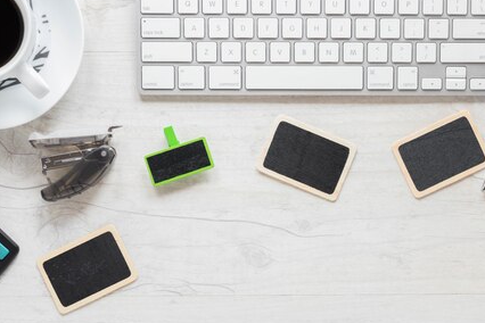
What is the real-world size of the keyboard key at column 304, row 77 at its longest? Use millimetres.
90
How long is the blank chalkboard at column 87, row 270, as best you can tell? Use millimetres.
67
